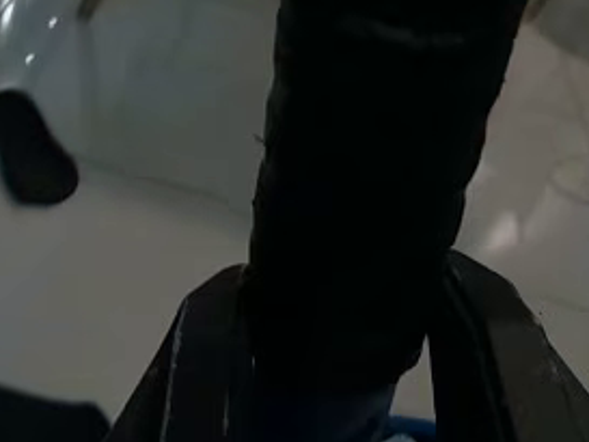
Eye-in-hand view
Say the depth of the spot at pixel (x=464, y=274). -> The camera sees the spot at pixel (x=464, y=274) at a depth of 3.9 in.
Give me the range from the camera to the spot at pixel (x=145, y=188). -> Seen from the camera, the spot at pixel (x=145, y=188) lies at a depth of 43.7 in.
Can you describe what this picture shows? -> A dim close-up from a gripper camera shows a big, dark object between the gripper's two fingers, above a pale, glossy surface.
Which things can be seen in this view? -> A large black object between two dark gripper fingers, a rounded dark shape at the left, a bit of blue at the bottom, and a pale shiny surface behind them.
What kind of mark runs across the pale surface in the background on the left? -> A thin, faint dark line
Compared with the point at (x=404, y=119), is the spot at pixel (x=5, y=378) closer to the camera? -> nope
